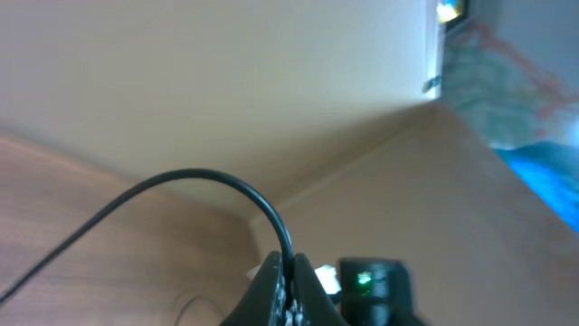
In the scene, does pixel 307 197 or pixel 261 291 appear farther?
pixel 307 197

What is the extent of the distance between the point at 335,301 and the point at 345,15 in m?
0.472

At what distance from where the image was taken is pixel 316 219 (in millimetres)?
994

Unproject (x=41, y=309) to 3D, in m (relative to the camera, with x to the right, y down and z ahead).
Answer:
(-0.324, 0.189, 0.378)

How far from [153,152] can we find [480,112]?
210.6 centimetres

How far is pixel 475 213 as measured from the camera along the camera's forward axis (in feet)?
2.627

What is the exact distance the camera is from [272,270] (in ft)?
0.256

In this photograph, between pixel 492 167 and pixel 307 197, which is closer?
pixel 492 167

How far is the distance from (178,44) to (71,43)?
0.467 feet

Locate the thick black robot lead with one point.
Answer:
(208,177)

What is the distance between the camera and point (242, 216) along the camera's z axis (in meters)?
1.041

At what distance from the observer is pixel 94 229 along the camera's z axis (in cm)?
50.7

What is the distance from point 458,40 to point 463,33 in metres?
0.065

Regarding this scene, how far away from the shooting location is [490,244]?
761 millimetres

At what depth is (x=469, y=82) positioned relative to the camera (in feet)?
6.694

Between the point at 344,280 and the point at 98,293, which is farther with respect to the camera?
the point at 98,293

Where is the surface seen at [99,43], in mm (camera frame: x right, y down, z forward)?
(-273, -173, 415)

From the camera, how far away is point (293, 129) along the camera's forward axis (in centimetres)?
74.3
